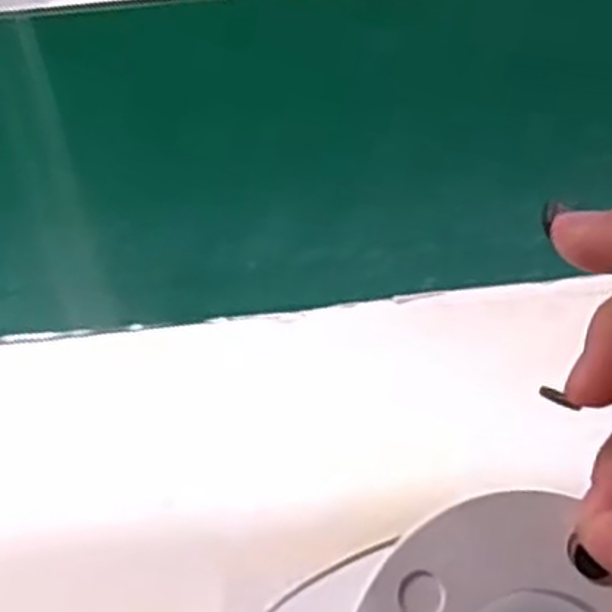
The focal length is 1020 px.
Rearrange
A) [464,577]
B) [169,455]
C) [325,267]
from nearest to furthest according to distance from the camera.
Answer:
[464,577], [169,455], [325,267]

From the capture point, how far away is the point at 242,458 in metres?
0.450

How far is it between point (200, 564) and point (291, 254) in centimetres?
20.7

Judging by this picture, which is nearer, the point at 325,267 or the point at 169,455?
the point at 169,455

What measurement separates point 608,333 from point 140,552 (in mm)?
261

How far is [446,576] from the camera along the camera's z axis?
0.231m

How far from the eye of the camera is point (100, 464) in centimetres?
46.2

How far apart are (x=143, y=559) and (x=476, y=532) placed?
219 millimetres

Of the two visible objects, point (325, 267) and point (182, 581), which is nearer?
point (182, 581)

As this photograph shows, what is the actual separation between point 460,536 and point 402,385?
0.227 metres

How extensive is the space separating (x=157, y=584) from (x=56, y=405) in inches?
4.83

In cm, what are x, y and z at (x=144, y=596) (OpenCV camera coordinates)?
(-6.3, 11.4, 40.7)

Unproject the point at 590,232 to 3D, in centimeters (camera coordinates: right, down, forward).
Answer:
(5.6, -1.4, 19.7)

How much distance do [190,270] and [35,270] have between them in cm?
8.9

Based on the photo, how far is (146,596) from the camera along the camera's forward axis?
40.6 centimetres

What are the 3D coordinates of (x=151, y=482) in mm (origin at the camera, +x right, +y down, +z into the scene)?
(-67, 77, 450)

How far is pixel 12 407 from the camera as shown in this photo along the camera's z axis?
19.65 inches

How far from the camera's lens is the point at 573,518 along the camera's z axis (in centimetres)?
23.9

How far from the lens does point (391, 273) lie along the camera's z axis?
0.544 meters

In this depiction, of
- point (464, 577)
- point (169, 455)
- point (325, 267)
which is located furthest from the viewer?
point (325, 267)

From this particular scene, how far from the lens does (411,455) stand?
428 millimetres

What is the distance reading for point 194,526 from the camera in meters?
0.428

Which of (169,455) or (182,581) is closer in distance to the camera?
(182,581)
